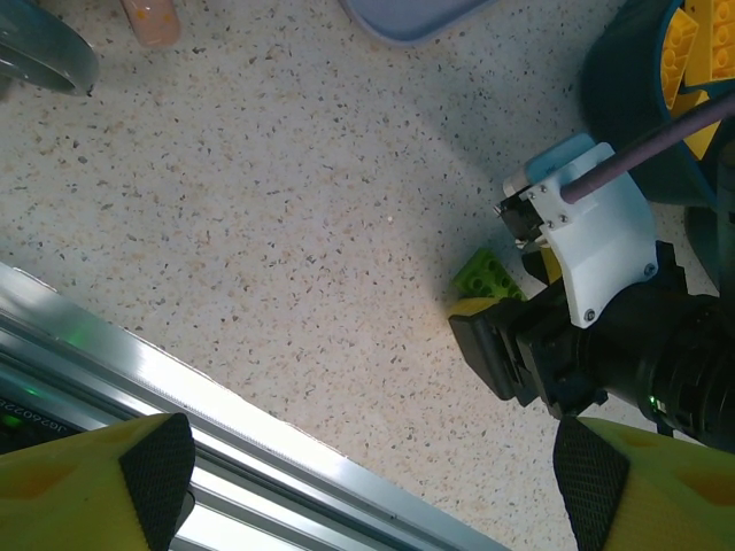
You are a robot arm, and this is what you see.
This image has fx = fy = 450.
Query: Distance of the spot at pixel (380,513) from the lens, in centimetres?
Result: 30.6 centimetres
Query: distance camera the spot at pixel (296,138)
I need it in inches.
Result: 9.6 inches
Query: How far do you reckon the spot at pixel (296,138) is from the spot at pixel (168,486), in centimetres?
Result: 19.8 centimetres
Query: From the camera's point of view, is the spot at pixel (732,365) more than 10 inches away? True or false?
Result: false
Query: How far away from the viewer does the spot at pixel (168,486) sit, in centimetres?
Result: 8.3 centimetres
